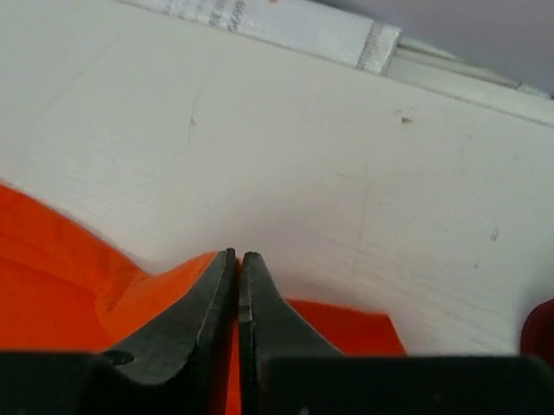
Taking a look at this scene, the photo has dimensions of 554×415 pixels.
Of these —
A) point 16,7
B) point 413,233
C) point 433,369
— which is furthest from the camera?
point 16,7

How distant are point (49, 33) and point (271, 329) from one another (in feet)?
1.207

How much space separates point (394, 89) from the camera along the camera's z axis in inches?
12.21

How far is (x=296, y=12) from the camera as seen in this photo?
1.142 ft

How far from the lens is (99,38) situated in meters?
0.368

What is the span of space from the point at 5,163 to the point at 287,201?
0.211m

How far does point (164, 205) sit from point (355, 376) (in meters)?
0.305

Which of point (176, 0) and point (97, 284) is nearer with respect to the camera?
point (97, 284)

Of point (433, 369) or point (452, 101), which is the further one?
point (452, 101)

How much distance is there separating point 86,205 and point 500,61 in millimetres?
276

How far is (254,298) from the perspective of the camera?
107mm

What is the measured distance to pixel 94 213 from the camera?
340mm

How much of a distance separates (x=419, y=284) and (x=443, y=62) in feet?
0.466

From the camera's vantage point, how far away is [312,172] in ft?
1.021

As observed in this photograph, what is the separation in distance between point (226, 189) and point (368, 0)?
14.7 centimetres

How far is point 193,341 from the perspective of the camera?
0.085m

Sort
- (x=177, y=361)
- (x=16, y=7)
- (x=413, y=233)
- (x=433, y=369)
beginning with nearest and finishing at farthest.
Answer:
1. (x=433, y=369)
2. (x=177, y=361)
3. (x=413, y=233)
4. (x=16, y=7)

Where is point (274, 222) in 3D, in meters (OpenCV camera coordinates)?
(-0.002, 0.009, 0.310)

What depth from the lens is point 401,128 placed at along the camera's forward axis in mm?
304

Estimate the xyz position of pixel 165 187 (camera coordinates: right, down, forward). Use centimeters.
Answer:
(-7.2, -1.3, 33.1)

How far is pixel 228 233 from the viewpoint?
0.316 metres

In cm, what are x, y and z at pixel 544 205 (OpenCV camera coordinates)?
(14.2, -0.1, 27.8)

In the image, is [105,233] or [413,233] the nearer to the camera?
[413,233]
